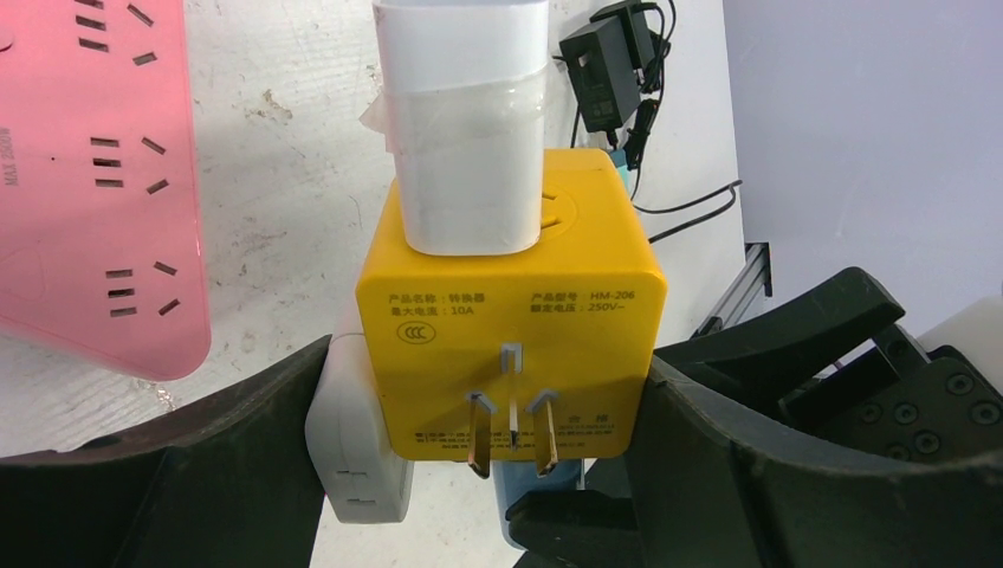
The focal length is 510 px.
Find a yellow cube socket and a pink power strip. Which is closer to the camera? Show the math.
Yellow cube socket: pixel (510, 337), depth: about 10.0 cm
Pink power strip: pixel (102, 275), depth: about 16.1 cm
Compare the depths: 10.0 < 16.1
Answer: yellow cube socket
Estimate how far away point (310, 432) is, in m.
0.112
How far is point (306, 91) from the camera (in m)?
0.242
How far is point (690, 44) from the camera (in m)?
0.547
